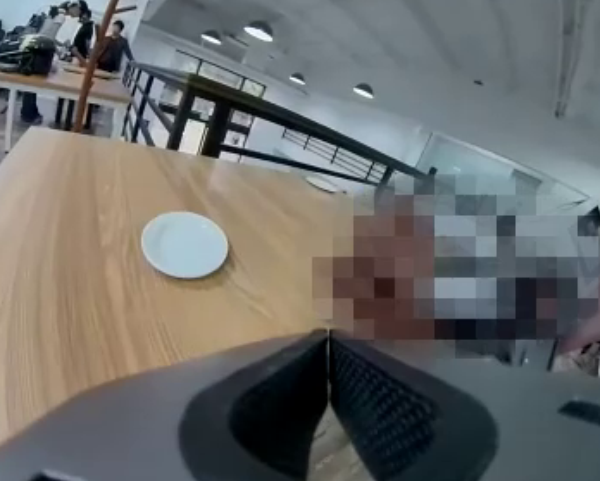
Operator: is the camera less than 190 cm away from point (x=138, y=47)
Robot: No
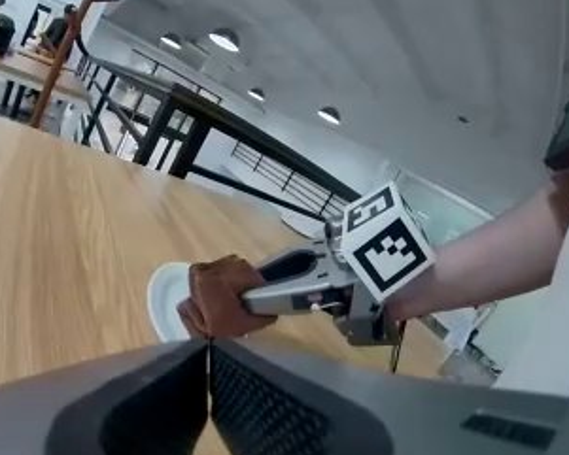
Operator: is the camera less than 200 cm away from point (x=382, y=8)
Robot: No
